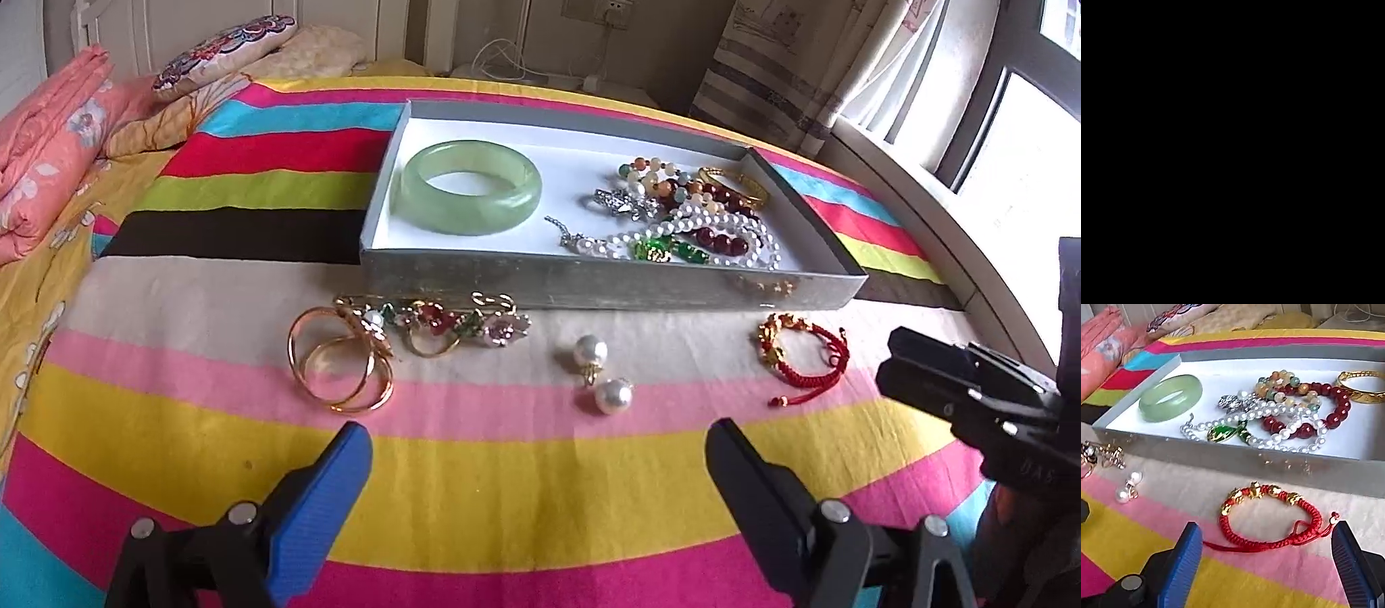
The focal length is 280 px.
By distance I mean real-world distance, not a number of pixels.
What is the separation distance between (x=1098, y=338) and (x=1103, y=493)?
1.127m

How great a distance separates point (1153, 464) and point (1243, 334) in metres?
0.325

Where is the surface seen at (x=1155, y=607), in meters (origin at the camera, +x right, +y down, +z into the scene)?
(-0.023, 0.043, 0.070)

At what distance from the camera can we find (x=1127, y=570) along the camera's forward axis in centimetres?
17.2

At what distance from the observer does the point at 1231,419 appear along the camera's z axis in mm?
246

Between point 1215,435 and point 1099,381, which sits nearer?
point 1215,435

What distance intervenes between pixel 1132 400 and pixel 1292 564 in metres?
0.270

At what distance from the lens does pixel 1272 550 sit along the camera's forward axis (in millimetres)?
155

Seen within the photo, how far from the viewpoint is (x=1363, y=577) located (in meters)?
0.074

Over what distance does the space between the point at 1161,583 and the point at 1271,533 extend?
96 millimetres

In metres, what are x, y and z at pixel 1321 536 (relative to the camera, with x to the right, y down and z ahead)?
(0.050, 0.046, 0.151)

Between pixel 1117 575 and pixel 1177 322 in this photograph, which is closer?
pixel 1117 575

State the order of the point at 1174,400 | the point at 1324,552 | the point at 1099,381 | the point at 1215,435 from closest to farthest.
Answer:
the point at 1324,552 → the point at 1215,435 → the point at 1174,400 → the point at 1099,381

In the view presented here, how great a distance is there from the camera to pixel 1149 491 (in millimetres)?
226

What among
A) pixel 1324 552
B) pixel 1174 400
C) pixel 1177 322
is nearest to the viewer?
pixel 1324 552

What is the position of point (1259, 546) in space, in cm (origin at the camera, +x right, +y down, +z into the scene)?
(1.5, 5.2, 15.6)

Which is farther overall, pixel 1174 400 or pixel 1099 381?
pixel 1099 381

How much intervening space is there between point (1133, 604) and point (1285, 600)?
0.088 m

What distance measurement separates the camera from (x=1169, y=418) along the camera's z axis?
297mm

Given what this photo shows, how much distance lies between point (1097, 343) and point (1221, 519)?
121.7cm

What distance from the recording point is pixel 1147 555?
0.178 meters

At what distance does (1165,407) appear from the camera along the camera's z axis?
0.952ft

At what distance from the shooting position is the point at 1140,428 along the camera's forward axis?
310 millimetres
